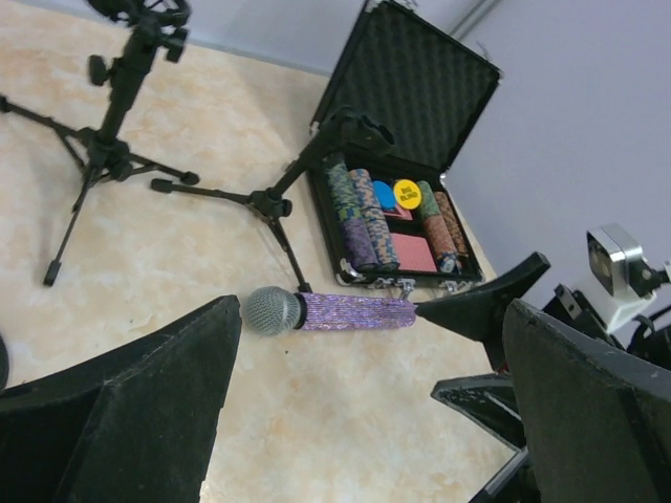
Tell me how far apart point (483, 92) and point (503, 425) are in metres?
0.597

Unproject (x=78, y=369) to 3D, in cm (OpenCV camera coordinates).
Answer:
(-5.1, 2.3, 9.3)

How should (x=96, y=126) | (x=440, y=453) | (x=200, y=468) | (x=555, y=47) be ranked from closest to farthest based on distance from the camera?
(x=200, y=468)
(x=96, y=126)
(x=440, y=453)
(x=555, y=47)

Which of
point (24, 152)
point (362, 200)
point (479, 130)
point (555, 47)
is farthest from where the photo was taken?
point (479, 130)

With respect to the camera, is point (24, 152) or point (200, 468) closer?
point (200, 468)

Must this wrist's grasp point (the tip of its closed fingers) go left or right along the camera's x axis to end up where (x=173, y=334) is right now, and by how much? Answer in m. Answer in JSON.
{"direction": "left", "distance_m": 0.049}

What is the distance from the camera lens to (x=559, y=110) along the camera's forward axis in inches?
31.51

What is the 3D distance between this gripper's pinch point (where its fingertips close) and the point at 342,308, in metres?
0.372

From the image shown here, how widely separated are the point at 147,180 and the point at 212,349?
1.377 feet

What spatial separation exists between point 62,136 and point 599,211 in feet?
2.627

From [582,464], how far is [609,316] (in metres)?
0.273

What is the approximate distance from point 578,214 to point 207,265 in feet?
2.166

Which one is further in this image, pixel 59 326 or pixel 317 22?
pixel 317 22

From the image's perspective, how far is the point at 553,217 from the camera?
829mm

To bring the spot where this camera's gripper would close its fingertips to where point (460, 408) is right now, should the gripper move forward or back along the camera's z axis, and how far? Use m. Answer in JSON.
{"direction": "forward", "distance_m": 0.170}

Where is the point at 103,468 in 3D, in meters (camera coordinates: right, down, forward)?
(-0.039, 0.036, 0.078)

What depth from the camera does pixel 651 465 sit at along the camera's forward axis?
66mm

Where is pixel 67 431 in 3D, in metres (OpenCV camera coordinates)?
(-0.040, 0.027, 0.069)

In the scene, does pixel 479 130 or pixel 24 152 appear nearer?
pixel 24 152

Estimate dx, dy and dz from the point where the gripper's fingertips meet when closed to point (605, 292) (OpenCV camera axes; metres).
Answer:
(0.191, 0.012, 0.175)

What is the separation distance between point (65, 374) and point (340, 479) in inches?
16.63

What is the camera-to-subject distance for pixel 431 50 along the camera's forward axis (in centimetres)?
65.0

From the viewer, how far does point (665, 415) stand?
2.47 inches

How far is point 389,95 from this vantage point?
26.47 inches

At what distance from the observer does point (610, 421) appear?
78 mm

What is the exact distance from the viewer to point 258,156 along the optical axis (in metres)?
0.621

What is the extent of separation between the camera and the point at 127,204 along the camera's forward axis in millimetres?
471
